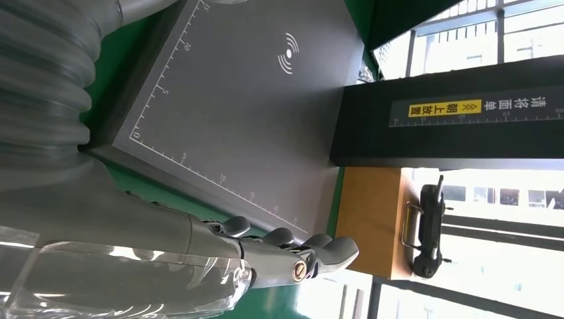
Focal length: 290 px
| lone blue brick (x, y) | No lone blue brick in this image. |
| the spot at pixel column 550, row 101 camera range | 34.5 cm. |
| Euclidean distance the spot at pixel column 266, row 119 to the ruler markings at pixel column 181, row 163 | 12.6 cm. |
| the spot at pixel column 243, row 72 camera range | 30.5 cm. |
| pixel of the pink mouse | Not in this picture. |
